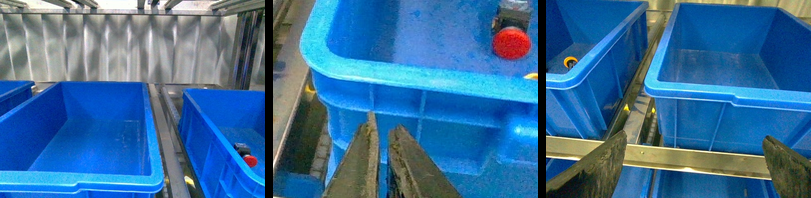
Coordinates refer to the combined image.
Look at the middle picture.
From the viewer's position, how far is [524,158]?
20.5 centimetres

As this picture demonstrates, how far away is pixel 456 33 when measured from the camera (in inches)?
19.27

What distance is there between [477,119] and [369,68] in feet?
0.19

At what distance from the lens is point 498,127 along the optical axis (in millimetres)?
203

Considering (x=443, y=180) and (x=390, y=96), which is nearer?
(x=443, y=180)

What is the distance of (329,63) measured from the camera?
0.19 meters

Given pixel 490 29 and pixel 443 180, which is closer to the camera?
pixel 443 180

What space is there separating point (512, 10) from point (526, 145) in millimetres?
308

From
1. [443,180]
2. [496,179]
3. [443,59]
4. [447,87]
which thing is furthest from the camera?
[443,59]

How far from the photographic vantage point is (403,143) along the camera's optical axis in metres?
0.09

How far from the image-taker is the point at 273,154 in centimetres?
33.2

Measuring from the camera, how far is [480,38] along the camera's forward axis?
0.49 m

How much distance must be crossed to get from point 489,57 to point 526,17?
0.209 feet

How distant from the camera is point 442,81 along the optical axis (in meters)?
0.18

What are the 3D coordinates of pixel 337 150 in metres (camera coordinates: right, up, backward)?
(-0.044, -0.033, -0.255)

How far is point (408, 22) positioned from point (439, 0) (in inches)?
2.64

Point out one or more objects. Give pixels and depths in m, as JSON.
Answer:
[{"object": "red-capped push-button", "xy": [512, 31], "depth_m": 0.448}]

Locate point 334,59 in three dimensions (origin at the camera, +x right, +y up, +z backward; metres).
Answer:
(-0.035, 0.019, -0.191)
